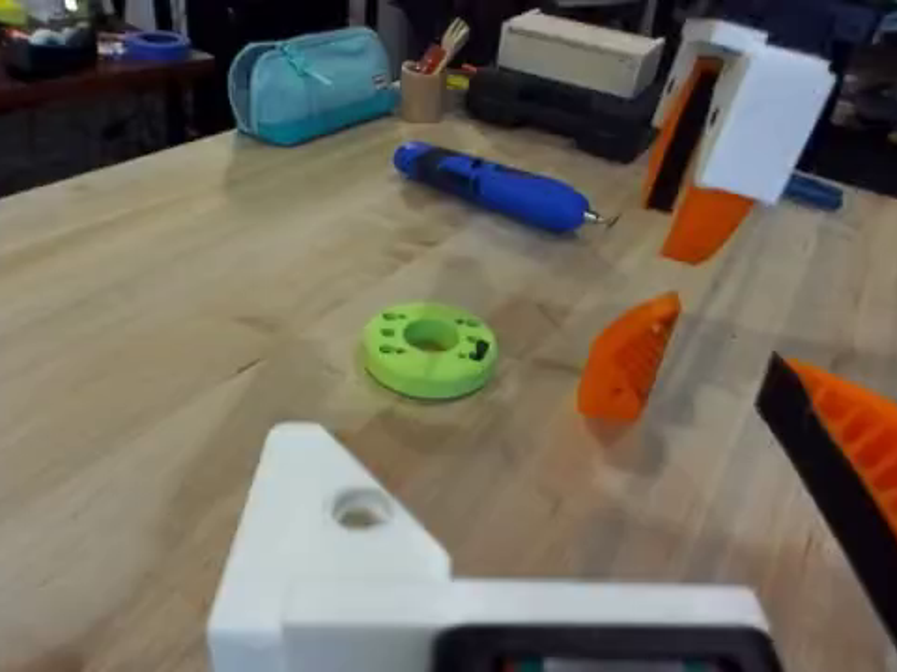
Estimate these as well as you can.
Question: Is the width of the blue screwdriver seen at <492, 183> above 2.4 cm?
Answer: Yes

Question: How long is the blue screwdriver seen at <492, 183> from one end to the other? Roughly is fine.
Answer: 22 cm

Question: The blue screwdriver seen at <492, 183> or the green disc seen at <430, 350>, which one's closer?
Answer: The green disc

